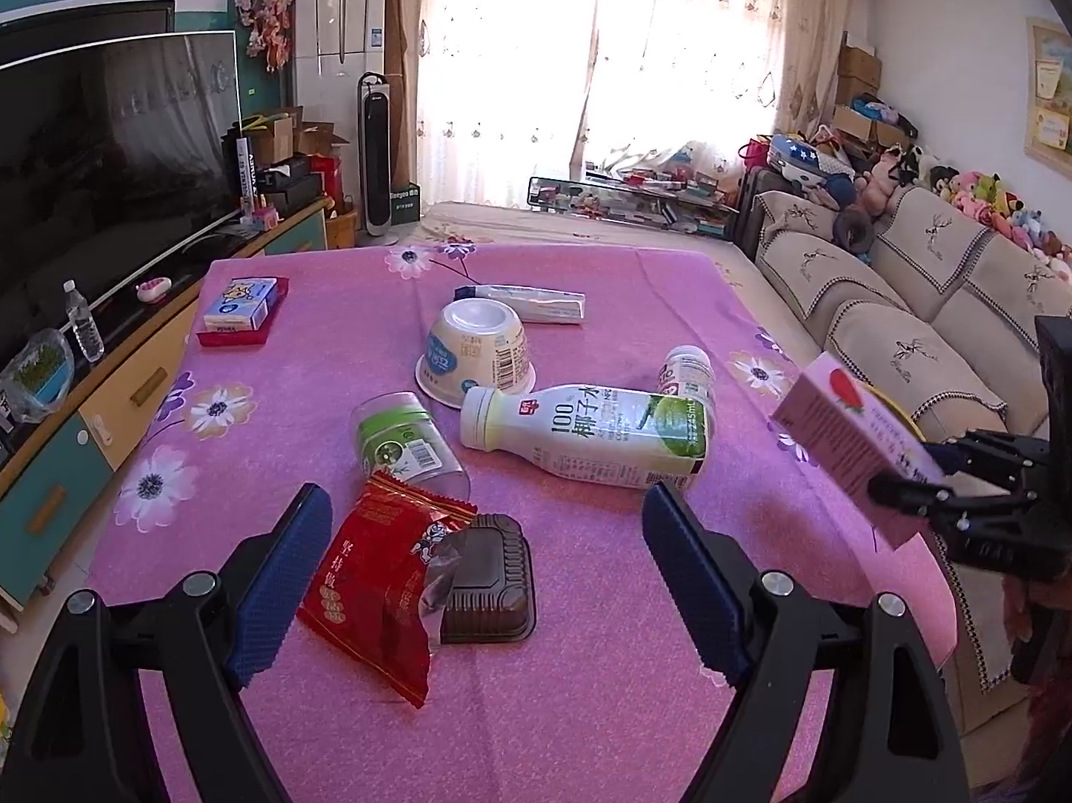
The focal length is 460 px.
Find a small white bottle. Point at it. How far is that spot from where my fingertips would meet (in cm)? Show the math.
Where the fingertips would meet: pixel (479, 492), depth ≈ 13.1 cm
Small white bottle: pixel (594, 434), depth ≈ 24.7 cm
Forward = object depth - fingertip depth = 24.7 - 13.1 = 11.6 cm
Right of the fingertips ≈ 6.3 cm
Down from the fingertips ≈ -0.1 cm
Straight-line distance = √(forward² + right² + down²) = √(11.6² + 6.3² + (-0.1)²) = 13.2 cm
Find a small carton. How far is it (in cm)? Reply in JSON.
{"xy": [833, 414], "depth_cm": 19.1}
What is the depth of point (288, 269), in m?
0.474
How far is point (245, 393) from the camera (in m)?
0.328
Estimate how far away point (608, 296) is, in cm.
47.3
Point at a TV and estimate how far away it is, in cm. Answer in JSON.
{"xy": [133, 170], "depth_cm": 111.7}
